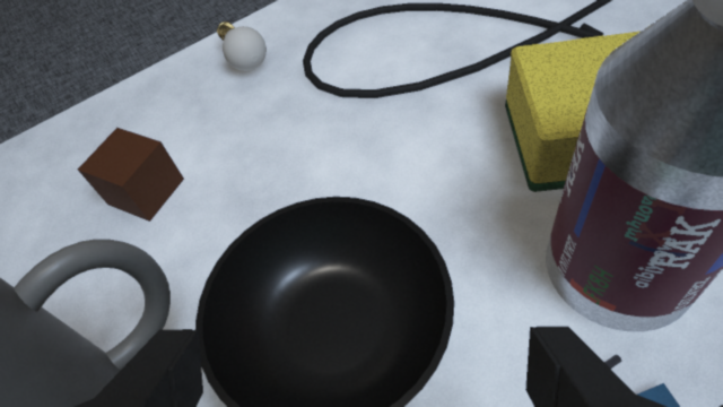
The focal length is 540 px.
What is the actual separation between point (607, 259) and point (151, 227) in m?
0.220

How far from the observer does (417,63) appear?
335mm

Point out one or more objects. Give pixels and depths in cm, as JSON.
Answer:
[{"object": "cube", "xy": [132, 173], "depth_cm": 26.7}, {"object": "bowl", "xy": [325, 309], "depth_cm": 24.1}, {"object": "bottle", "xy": [646, 178], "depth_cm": 15.4}, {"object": "bulb", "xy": [242, 46], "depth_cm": 33.0}]

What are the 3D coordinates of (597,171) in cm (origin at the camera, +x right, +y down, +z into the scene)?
(7.5, -1.0, 17.1)

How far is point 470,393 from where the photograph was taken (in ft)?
0.707

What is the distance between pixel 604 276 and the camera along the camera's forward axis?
0.651 ft

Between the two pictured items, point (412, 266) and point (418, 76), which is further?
point (418, 76)

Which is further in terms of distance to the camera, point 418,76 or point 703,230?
point 418,76

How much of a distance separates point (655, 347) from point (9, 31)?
1.859 m

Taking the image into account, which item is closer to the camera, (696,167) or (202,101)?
(696,167)

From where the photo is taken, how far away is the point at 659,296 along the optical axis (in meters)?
0.195

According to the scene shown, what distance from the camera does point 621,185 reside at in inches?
6.42

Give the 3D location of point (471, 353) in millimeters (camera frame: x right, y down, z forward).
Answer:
(46, 62, 225)

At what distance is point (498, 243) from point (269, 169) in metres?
0.130

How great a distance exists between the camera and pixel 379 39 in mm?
354

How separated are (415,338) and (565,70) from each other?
145 millimetres

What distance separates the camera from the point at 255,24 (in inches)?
14.99

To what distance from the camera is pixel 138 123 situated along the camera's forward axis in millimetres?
335
